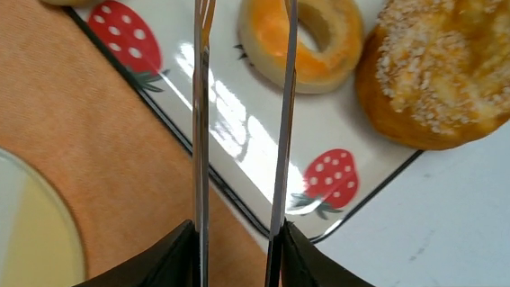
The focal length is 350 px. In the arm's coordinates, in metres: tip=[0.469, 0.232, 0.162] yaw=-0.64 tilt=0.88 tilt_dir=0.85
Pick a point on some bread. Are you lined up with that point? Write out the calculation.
Bread: at (343, 53)
Going straight down, the gripper lands at: (228, 208)
Offset right in the picture ≈ 0.080 m
Offset up in the picture ≈ 0.113 m
Picture right, in the arm's axes = (cos(yaw), sin(yaw)) = (cos(-0.64), sin(-0.64)) = (0.802, -0.597)
Picture up, in the arm's axes = (-sin(yaw), cos(yaw)) = (0.597, 0.802)
Move = offset right · picture right + offset up · picture up = 0.080 · (0.802, -0.597) + 0.113 · (0.597, 0.802) = (0.132, 0.043) m
Target = tip + move = (0.469, 0.232) + (0.132, 0.043) = (0.601, 0.275) m
Length of the move = √(0.132² + 0.043²) = 0.139 m
Lined up (within 0.02 m)? 0.139 ≥ 0.02, so no
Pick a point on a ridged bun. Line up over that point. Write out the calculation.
Ridged bun: at (455, 53)
Going straight down, the gripper lands at: (228, 208)
Offset right in the picture ≈ 0.146 m
Offset up in the picture ≈ 0.106 m
Picture right, in the arm's axes = (cos(yaw), sin(yaw)) = (cos(-0.64), sin(-0.64)) = (0.802, -0.597)
Picture up, in the arm's axes = (-sin(yaw), cos(yaw)) = (0.597, 0.802)
Move = offset right · picture right + offset up · picture up = 0.146 · (0.802, -0.597) + 0.106 · (0.597, 0.802) = (0.180, -0.002) m
Target = tip + move = (0.469, 0.232) + (0.180, -0.002) = (0.649, 0.230) m
Length of the move = √(0.180² + (-0.002)²) = 0.180 m
Already lined up (within 0.02 m)? 0.180 ≥ 0.02, so no
